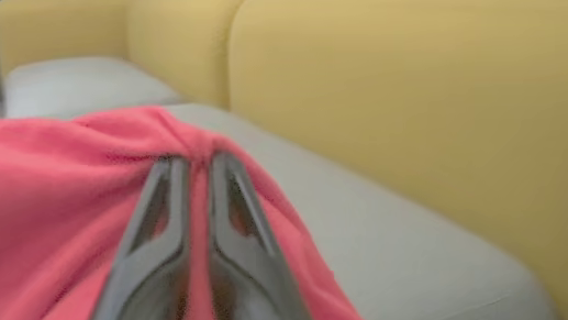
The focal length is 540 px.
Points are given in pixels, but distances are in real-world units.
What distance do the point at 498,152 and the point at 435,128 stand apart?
11.9cm

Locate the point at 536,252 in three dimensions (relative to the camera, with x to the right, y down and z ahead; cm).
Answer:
(33.7, 12.3, 79.5)

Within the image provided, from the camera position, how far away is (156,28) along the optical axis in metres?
2.120

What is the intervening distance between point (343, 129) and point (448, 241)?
40.7 cm

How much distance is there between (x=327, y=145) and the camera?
1.190 meters

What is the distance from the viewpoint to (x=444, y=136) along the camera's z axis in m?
0.906

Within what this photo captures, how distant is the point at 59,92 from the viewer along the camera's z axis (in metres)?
1.721

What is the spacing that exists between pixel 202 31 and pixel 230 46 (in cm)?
16.8

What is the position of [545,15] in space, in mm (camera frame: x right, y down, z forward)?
(348, -195, 771)

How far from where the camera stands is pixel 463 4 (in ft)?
2.927

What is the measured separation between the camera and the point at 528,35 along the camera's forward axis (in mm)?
776

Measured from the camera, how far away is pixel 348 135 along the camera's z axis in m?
1.122

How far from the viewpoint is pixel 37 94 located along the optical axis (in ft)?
5.675

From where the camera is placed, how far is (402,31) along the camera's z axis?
3.185 ft

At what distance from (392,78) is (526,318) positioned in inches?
17.69

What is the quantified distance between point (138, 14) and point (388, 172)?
1.680m

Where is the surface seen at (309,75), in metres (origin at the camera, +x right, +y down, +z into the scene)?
(0.055, -0.190, 1.223)
